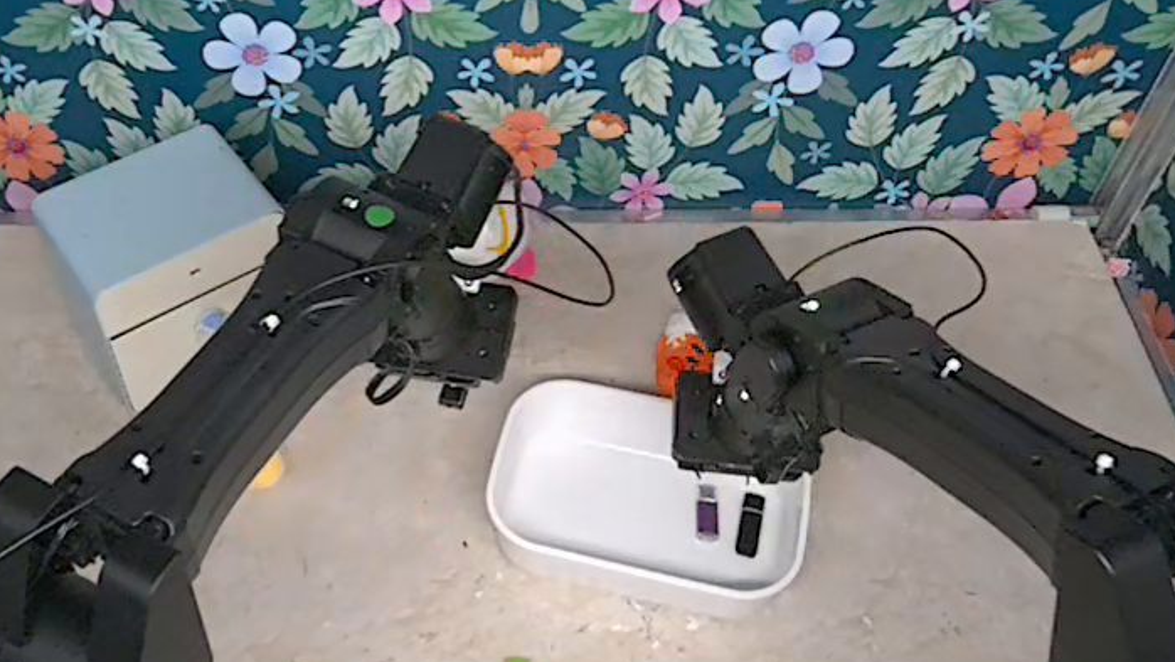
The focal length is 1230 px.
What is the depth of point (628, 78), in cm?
114.7
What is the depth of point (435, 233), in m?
0.655
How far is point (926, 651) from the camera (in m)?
0.948
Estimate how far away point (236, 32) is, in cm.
110.5
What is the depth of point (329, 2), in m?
1.080
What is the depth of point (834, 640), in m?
0.953
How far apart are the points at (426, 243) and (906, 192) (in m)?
0.777
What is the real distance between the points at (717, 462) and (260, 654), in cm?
37.7
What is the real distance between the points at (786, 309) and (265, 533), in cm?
49.6
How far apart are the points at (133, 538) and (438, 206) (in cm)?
27.3
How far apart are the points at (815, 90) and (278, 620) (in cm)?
68.5
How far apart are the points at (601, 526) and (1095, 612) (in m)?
0.506
